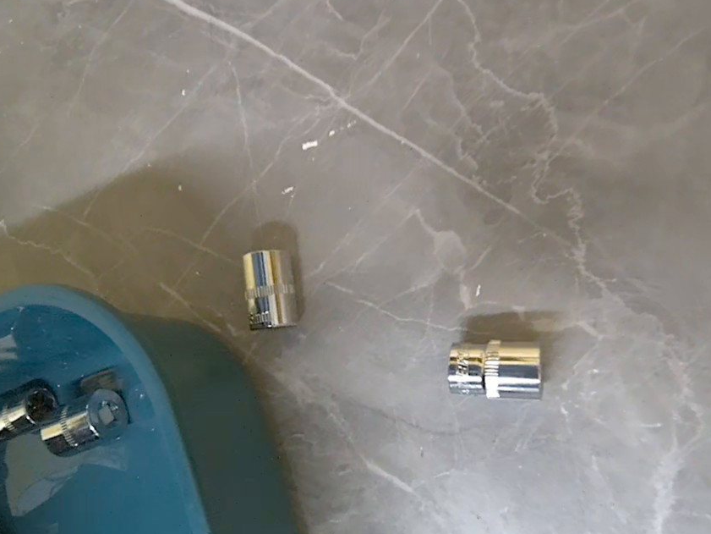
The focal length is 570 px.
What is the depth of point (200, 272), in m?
0.227
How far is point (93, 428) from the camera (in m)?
0.225
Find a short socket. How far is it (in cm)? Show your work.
Position in the image: (500, 367)
Edge pixels: (448, 370), (540, 368)
Size in pixels = √((540 − 448)² + (370 − 368)²) = 92 px
Real size ≈ 2.8 cm
Depth = focal length × real size ÷ size in pixels = 570 × 2.8 ÷ 92 = 17.3 cm
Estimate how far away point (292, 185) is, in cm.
21.4
